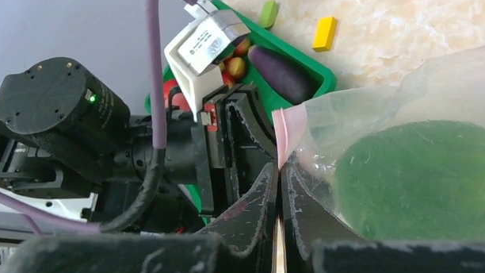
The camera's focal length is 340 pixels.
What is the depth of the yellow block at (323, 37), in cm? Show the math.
True span: about 5.3 cm
Endpoints: (320, 50), (329, 16)
Span in the image = sqrt((329 - 320)^2 + (50 - 16)^2) = 35 px
Distance = focal length * true span / span in the image = 340 * 5.3 / 35 = 51.5 cm
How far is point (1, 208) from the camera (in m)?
0.389
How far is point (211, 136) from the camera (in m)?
0.242
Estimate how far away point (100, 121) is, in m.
0.230
